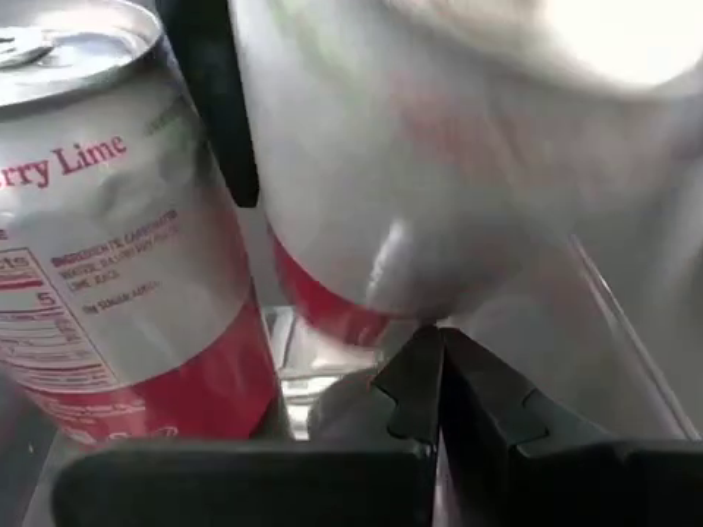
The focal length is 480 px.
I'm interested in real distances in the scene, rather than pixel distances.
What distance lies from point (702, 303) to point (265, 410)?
0.20 m

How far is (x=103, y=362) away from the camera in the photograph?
0.373 feet

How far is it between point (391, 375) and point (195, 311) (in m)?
0.06

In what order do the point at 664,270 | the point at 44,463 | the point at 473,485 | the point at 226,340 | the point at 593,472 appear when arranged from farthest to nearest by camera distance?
the point at 664,270, the point at 44,463, the point at 226,340, the point at 473,485, the point at 593,472

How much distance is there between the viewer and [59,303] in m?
0.10

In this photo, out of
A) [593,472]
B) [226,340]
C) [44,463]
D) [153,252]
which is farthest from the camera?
[44,463]

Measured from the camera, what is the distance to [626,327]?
0.20 meters

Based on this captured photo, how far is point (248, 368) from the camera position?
14.5cm

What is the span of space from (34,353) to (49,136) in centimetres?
5.1

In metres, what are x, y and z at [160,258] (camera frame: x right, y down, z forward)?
(-0.041, -0.001, 0.106)

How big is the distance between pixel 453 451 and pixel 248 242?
0.580ft

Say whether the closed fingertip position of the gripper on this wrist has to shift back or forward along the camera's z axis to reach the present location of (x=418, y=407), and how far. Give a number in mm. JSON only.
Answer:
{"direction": "back", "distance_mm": 42}

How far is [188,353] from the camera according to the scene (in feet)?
0.41

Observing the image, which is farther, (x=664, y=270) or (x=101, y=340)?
(x=664, y=270)

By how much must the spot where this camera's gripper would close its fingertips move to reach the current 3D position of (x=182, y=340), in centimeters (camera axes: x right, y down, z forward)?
(-6.1, -0.1, 1.3)

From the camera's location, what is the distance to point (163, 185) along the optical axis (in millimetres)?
99

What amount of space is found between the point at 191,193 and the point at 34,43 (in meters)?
0.04

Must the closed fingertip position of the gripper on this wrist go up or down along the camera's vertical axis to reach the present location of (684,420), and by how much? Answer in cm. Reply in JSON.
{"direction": "down", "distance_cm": 3.9}

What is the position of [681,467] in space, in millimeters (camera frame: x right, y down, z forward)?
(24, 15, 32)

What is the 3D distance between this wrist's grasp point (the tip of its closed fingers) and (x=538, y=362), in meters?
0.10

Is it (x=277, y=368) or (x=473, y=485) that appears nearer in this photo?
(x=473, y=485)

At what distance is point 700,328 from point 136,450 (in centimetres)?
23.5

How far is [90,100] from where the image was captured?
8.6 centimetres

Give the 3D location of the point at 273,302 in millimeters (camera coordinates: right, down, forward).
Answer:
(-34, 17, 211)

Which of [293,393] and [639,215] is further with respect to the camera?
[639,215]

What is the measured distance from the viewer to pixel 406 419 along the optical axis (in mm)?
63

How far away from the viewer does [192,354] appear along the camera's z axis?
12.5 cm
